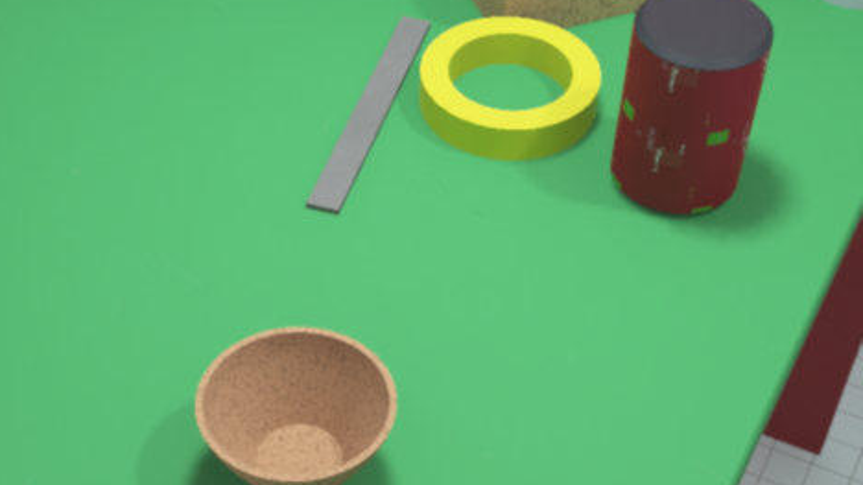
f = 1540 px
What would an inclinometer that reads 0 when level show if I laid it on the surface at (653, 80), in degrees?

90

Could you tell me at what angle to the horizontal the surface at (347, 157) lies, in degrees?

0

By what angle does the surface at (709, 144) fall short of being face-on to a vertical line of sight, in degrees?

90

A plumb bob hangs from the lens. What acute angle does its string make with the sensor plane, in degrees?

44

